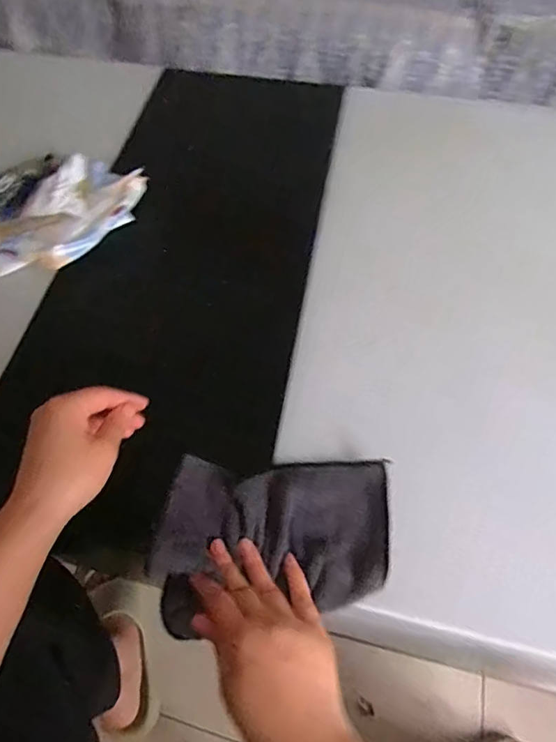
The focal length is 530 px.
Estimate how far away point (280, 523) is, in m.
0.416
